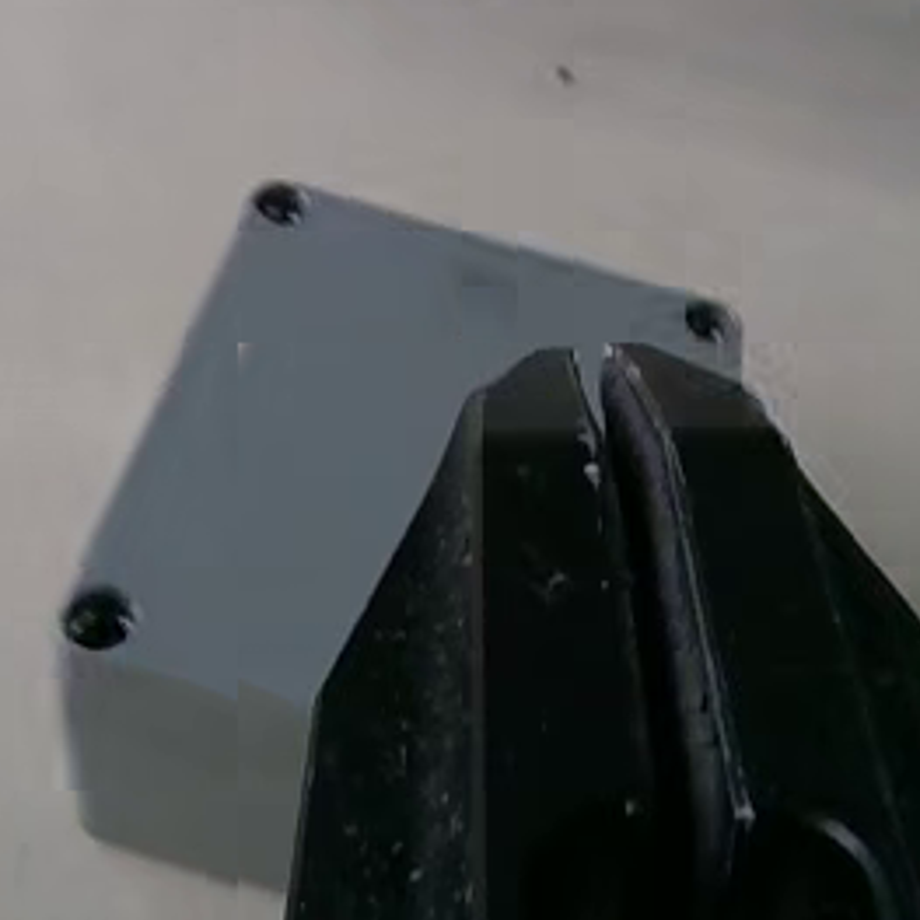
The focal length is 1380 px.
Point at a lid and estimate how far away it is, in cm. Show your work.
Pixel: (393, 397)
Edges: (216, 877), (515, 241)
Apparent span = √((515 − 216)² + (877 − 241)²) = 703 px
True span ≈ 9.4 cm
Depth = focal length × true span ÷ apparent span = 1380 × 9.4 ÷ 703 = 18.5 cm
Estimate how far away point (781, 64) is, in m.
0.323
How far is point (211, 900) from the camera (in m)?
0.181
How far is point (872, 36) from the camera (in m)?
0.336
